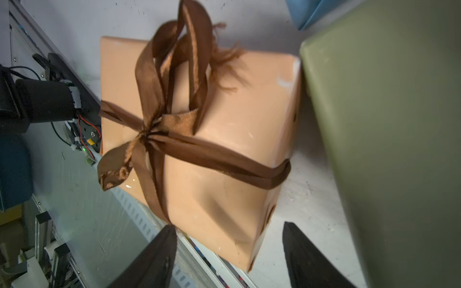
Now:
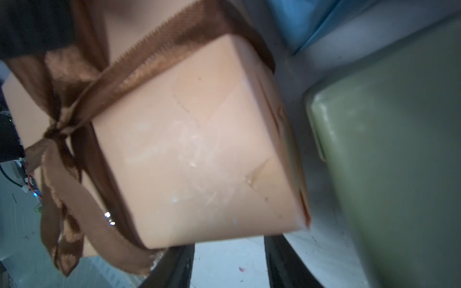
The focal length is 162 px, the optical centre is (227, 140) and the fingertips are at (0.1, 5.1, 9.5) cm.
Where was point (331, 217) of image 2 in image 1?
[322, 165]
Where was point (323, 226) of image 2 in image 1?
[316, 172]
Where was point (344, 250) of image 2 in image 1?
[331, 192]
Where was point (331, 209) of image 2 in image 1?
[323, 159]
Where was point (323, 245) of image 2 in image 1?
[315, 188]
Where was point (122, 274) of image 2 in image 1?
[149, 218]
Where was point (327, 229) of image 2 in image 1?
[319, 176]
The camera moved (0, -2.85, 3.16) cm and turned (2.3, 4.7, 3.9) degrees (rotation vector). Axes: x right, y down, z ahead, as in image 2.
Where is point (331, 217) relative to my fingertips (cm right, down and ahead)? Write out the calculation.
Same point in image 1: (322, 165)
Lens distortion: small
Corrected for the turn = (322, 165) rotated by (-2.3, -4.7, -3.9) degrees = (307, 165)
Disparity in y = 165 - 217 = -52 px
Pixels from centre = 165 - 140 = 25 px
Depth = (focal length * move down - pixels from centre * move ahead) / disparity = (162 * (-2.85) - 25 * 3.16) / (-52) = (-461.7 - 79) / (-52) = -540.7 / (-52) = 10.4 cm
Right of the camera: about 6.7 cm
Down from the camera: about 4.6 cm
Offset = (right, down, depth) - fingertips = (6.7, 4.6, 10.4) - (0.1, 5.1, 9.5) = (6.6, -0.5, 0.9) cm
Is that point where the fingertips would close? no
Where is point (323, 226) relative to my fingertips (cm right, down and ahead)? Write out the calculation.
Same point in image 1: (316, 172)
Lens distortion: small
Corrected for the turn = (316, 172) rotated by (-2.3, -4.7, -3.9) degrees = (302, 172)
Disparity in y = 172 - 226 = -54 px
Pixels from centre = 172 - 140 = 32 px
Depth = (focal length * move down - pixels from centre * move ahead) / disparity = (162 * (-2.85) - 32 * 3.16) / (-54) = (-461.7 - 101.12) / (-54) = -562.82 / (-54) = 10.4 cm
Right of the camera: about 6.2 cm
Down from the camera: about 5.1 cm
Offset = (right, down, depth) - fingertips = (6.2, 5.1, 10.4) - (0.1, 5.1, 9.5) = (6.1, 0.0, 0.9) cm
Is that point where the fingertips would close? no
